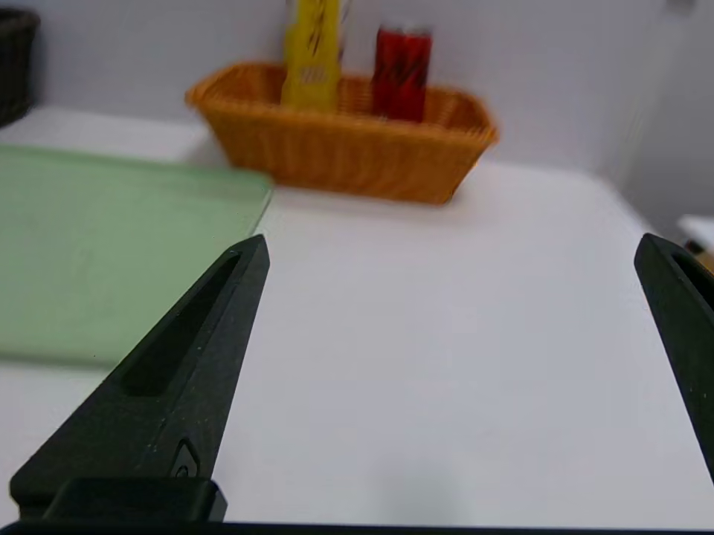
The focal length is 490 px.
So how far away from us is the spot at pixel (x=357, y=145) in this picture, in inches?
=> 17.5
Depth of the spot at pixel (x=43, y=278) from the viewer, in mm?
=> 339
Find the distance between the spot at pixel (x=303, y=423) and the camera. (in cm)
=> 25.5
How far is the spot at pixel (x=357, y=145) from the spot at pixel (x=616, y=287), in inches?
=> 10.5
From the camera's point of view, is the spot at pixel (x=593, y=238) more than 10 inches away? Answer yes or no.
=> Yes.
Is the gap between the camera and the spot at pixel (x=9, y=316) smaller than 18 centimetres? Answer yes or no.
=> No.
